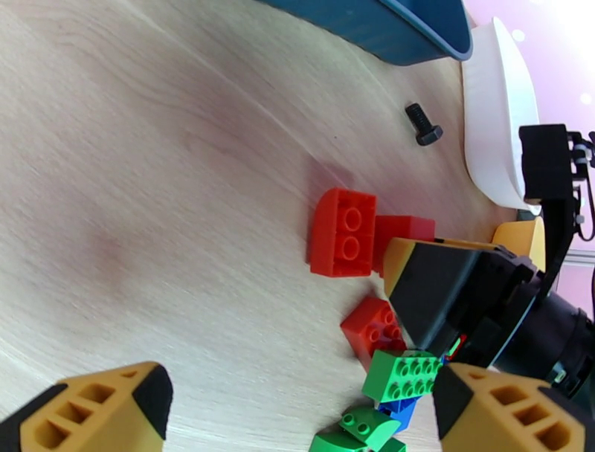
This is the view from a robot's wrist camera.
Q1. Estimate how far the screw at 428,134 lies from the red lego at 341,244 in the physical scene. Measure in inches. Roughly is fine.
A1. 5 in

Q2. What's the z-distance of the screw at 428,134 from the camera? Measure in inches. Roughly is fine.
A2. 9 in

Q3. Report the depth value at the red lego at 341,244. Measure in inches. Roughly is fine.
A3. 7 in

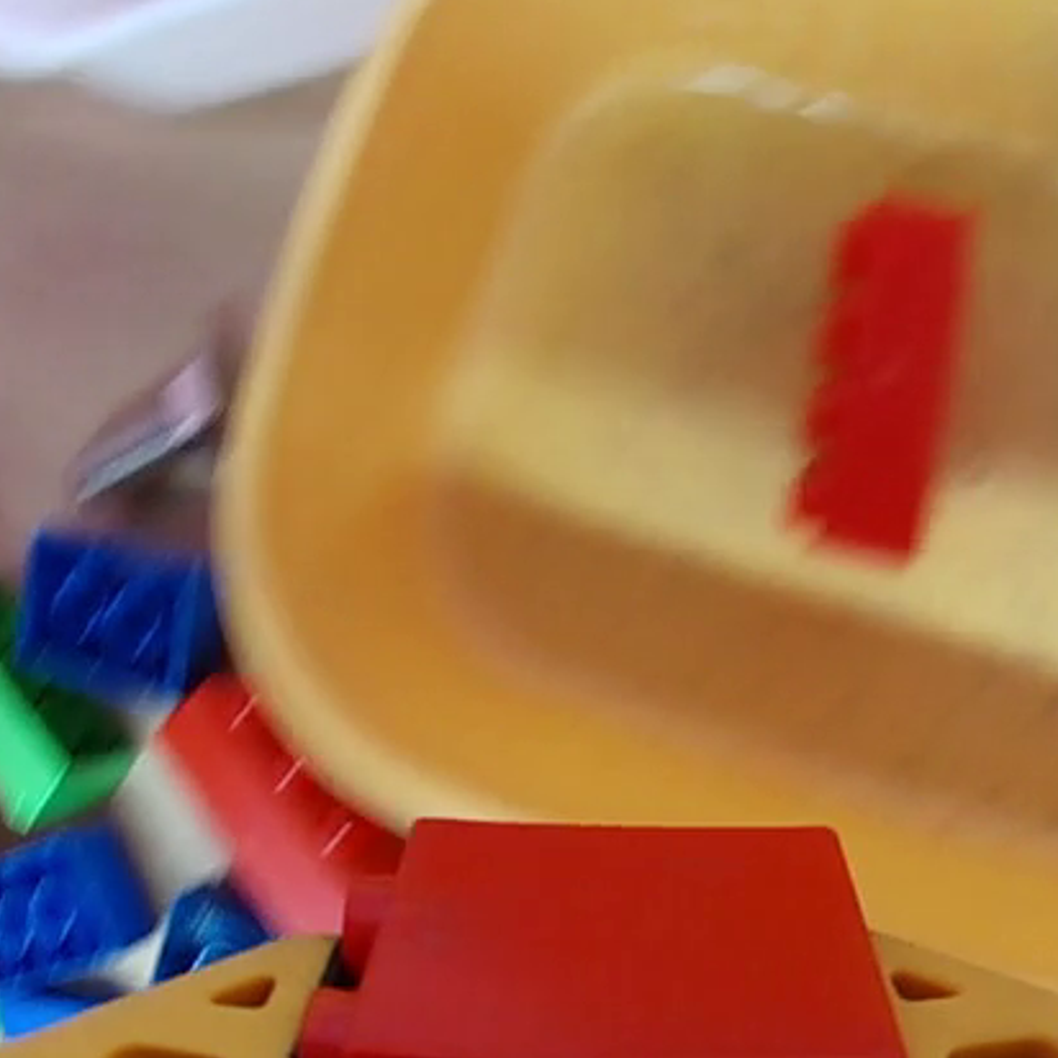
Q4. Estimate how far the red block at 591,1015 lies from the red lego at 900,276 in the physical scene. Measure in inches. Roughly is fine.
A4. 6 in

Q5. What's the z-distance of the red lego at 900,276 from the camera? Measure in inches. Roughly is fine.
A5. 7 in

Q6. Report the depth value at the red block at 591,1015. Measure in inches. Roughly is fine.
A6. 3 in

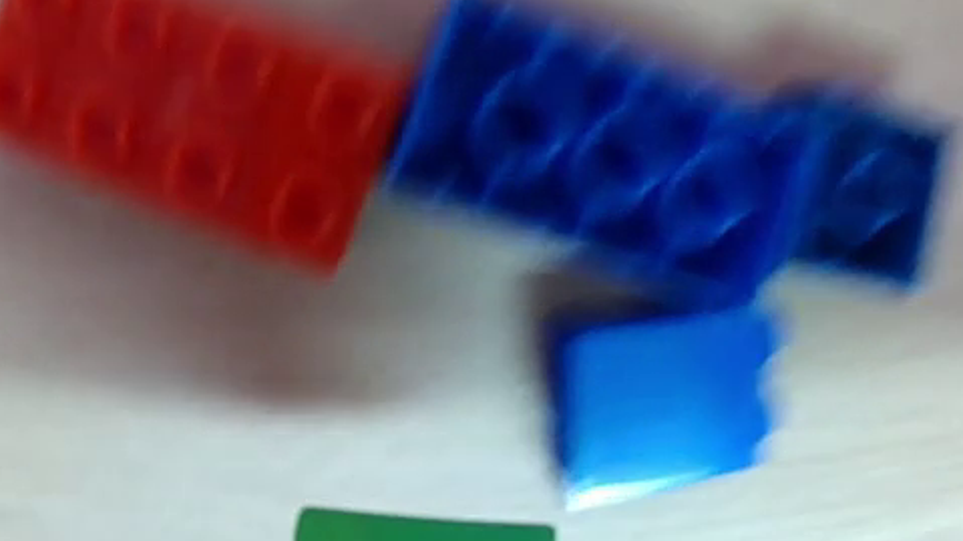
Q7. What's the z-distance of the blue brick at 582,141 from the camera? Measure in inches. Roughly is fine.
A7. 5 in

